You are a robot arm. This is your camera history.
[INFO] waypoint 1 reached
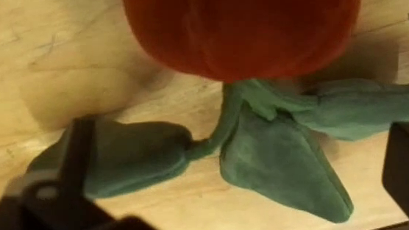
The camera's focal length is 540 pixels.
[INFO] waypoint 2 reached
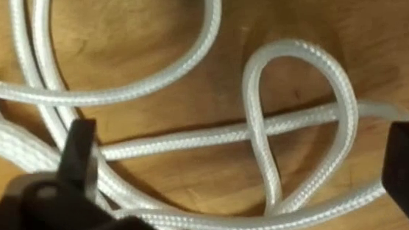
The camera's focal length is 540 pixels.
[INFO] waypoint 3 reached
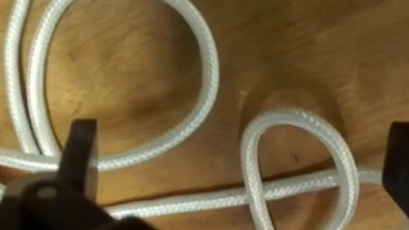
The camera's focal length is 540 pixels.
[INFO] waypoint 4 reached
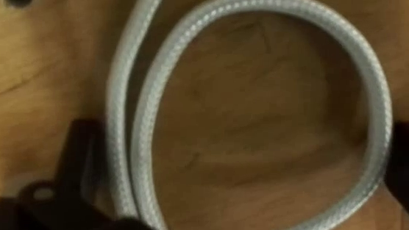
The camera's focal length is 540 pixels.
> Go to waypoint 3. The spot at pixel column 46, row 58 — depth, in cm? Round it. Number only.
20
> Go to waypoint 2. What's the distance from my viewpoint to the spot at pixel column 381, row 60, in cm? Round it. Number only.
21
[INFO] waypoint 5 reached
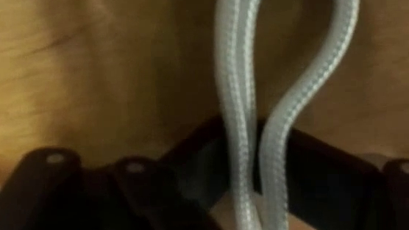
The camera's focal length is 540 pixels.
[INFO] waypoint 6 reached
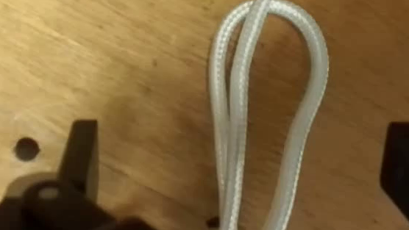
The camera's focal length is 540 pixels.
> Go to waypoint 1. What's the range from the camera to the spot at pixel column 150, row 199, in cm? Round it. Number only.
31
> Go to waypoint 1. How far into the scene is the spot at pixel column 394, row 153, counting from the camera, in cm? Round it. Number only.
16
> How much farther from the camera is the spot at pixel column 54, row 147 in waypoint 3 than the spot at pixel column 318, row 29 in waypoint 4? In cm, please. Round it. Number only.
6
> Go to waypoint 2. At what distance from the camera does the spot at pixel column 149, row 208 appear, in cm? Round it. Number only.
23
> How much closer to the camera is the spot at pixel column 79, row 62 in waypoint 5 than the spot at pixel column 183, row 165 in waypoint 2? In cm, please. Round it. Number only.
8
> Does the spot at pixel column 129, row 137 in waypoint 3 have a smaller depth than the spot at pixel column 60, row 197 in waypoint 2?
Nope.
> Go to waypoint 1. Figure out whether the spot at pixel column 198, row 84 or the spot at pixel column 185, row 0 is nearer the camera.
spot at pixel column 185, row 0
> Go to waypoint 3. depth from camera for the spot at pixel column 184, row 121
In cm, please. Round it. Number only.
20
